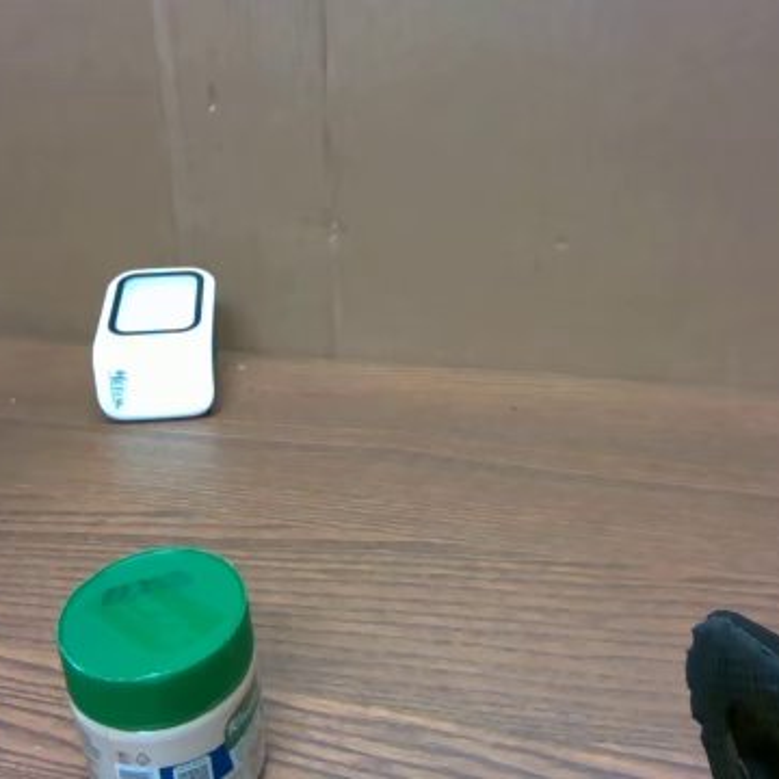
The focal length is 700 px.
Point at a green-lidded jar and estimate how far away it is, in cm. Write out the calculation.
Pixel: (156, 639)
Edges: (66, 678), (254, 658)
Size in the image = sqrt((254 - 66)^2 + (678 - 658)^2) = 189 px
True size: about 6.1 cm
Depth = focal length * true size / size in the image = 700 * 6.1 / 189 = 22.6 cm
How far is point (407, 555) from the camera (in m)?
0.400
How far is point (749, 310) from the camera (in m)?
0.559
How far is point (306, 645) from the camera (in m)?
0.339
